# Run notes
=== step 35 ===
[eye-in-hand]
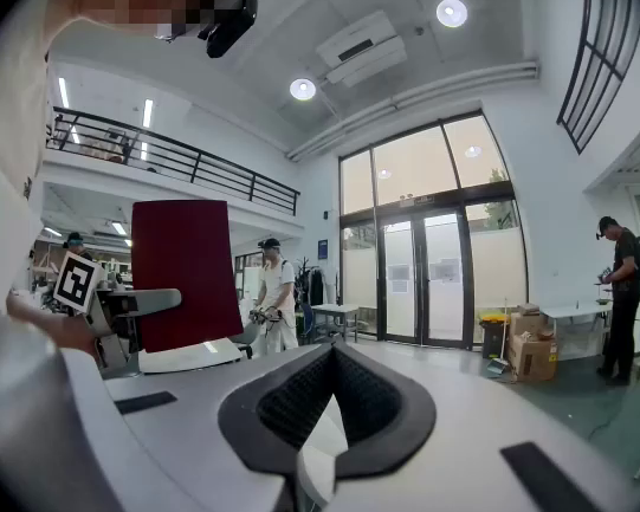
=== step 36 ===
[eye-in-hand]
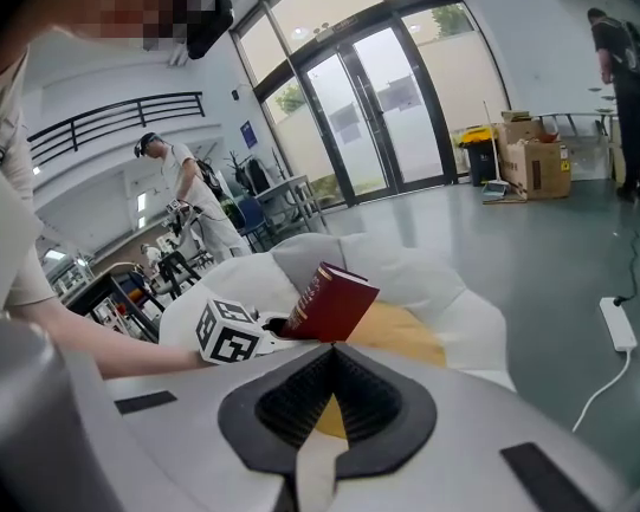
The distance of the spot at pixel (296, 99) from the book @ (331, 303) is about 11.5ft.
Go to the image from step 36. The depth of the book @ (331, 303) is 0.9ft.
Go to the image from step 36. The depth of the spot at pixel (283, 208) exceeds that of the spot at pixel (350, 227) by 2.0ft.
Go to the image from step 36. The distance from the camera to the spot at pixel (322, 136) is 8.4ft.
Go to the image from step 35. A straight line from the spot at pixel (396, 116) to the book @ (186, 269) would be 15.3ft long.
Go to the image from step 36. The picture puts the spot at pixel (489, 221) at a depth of 3.3ft.
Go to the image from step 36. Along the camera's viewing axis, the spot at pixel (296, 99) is 8.0ft out.
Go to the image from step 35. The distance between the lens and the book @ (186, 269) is 0.8ft.
